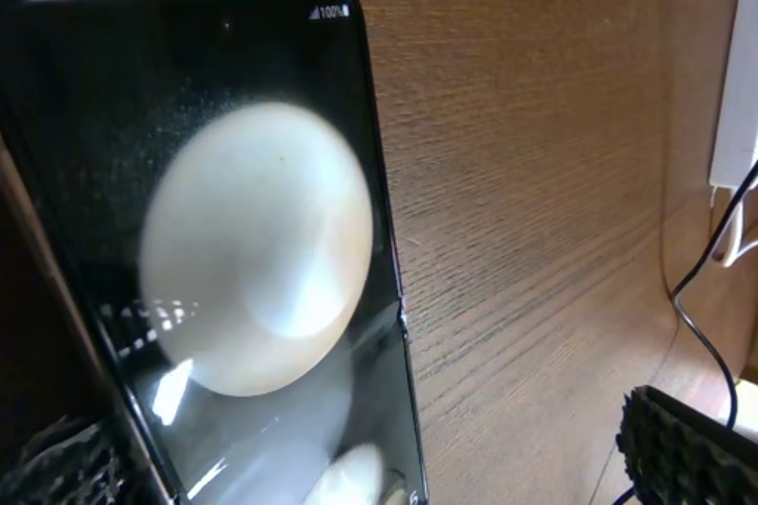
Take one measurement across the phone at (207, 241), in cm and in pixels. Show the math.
Actual size ≈ 7.0 cm
Edge pixels: (40, 264), (391, 217)
Apparent size = √((391 - 40)² + (264 - 217)²) = 354 px
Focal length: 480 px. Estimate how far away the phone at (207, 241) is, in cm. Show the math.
Distance from the camera = focal length · actual size / apparent size = 480 · 7.0 / 354 = 9.5 cm
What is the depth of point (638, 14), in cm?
22.0
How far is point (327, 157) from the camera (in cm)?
10.1
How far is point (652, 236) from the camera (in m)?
0.292
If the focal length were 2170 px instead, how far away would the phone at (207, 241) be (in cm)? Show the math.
Distance from the camera = focal length · actual size / apparent size = 2170 · 7.0 / 354 = 42.9 cm
